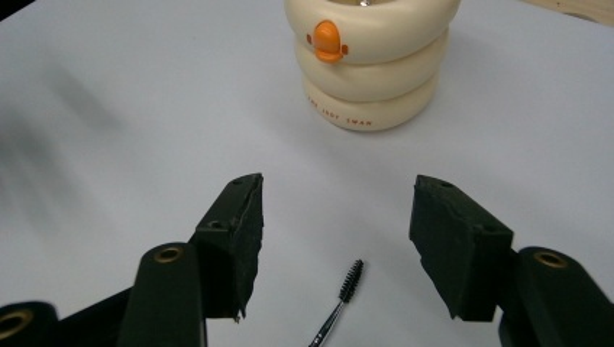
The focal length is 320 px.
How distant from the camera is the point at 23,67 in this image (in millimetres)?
359

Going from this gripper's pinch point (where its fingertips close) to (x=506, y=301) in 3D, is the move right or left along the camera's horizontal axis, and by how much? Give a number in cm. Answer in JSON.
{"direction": "right", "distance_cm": 3.4}

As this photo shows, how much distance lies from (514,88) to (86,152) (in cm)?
36.1

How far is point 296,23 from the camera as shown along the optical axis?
180mm

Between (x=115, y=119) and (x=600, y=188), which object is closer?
(x=600, y=188)

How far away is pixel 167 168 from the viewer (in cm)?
25.7

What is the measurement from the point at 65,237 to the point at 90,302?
2.43 inches

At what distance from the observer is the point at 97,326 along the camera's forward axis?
61mm

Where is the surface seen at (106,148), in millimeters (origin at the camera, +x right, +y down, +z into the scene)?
(-179, -23, 280)

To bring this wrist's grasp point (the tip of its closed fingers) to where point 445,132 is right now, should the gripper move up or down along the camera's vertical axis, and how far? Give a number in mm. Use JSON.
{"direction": "up", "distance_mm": 36}

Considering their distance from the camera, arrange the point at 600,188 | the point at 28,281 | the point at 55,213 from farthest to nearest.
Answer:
the point at 55,213 > the point at 28,281 > the point at 600,188

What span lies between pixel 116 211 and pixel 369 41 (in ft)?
0.73

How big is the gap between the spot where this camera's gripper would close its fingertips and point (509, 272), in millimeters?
58

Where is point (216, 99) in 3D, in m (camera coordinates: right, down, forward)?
(-0.081, -0.067, 0.283)

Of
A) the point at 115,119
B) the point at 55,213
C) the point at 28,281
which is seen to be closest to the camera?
the point at 28,281

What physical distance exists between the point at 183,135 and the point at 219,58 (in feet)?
0.30

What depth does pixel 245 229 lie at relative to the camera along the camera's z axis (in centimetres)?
7.9

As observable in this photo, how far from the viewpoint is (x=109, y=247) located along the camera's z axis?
0.23m

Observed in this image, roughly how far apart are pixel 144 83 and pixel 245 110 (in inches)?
4.81

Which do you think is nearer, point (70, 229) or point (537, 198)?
point (537, 198)

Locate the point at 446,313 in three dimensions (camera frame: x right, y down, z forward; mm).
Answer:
(78, 78, 174)

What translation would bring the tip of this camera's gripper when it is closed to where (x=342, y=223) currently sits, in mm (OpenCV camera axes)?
(15, 27, 96)

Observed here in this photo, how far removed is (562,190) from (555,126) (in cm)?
4.9

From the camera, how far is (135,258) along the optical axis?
22.4 centimetres

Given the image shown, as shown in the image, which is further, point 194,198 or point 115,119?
point 115,119

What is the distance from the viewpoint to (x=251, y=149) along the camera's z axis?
0.25 m

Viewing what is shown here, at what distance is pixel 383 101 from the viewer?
0.21 meters
